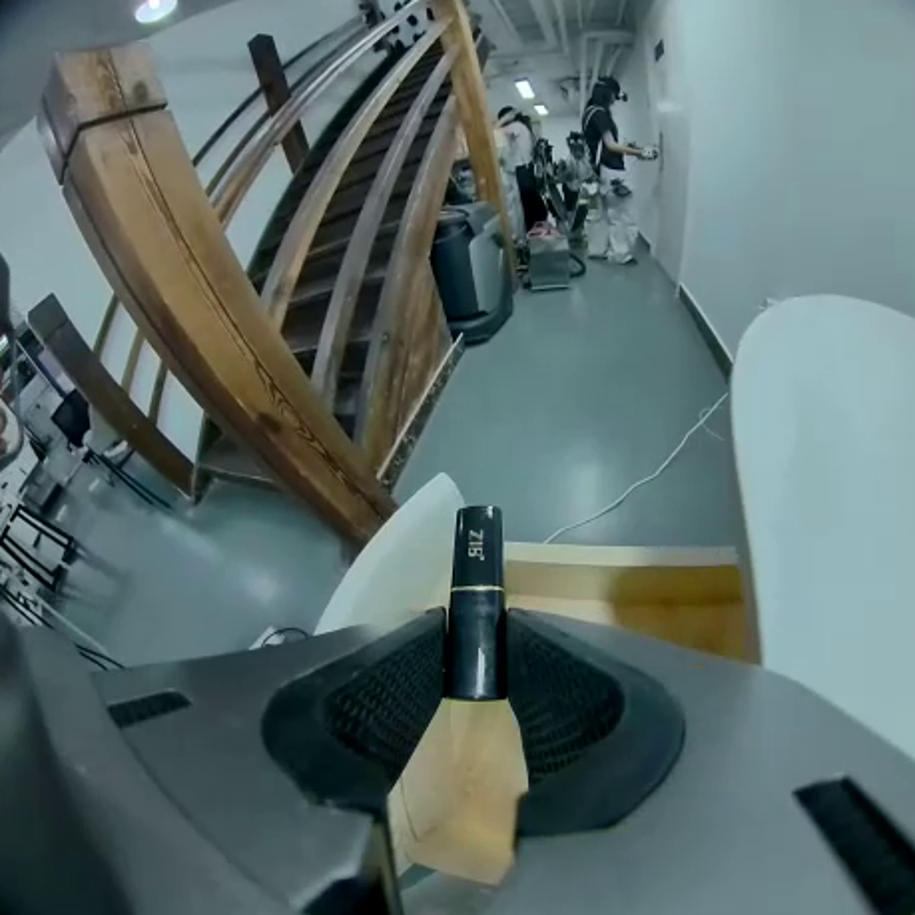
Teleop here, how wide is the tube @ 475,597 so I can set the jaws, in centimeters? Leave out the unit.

2.1

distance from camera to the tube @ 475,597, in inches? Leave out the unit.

4.3

